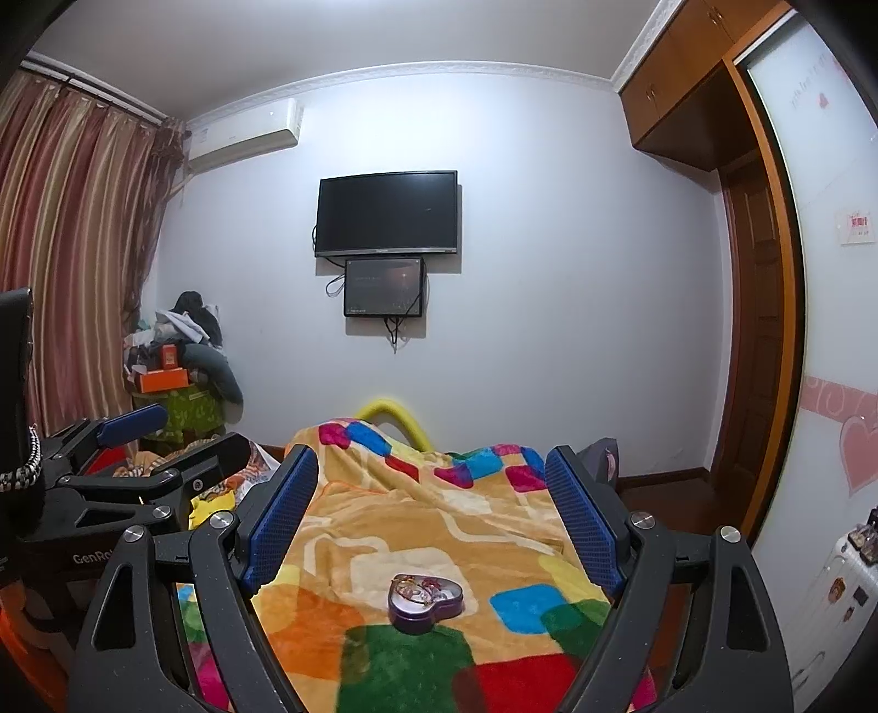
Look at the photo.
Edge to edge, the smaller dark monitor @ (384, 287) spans 0.39 metres.
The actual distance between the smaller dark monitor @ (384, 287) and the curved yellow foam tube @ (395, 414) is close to 0.64 metres.
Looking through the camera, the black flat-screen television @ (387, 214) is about 1.57 metres away.
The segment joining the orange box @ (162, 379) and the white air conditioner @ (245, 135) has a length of 1.50 metres.
